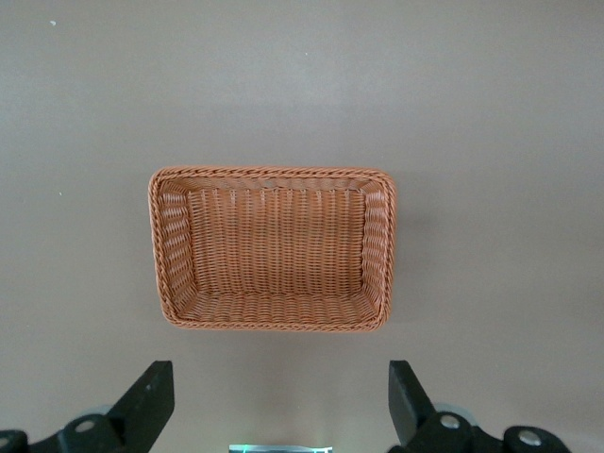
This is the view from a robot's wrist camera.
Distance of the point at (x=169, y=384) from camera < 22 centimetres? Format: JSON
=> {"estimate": true}
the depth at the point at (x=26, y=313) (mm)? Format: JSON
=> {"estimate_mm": 615}
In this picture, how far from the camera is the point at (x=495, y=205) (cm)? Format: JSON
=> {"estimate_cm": 55.4}
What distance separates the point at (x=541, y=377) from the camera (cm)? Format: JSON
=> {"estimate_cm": 62.0}
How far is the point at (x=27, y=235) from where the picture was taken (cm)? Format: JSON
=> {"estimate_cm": 58.2}
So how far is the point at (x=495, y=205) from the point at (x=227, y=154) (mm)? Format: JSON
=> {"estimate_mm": 413}
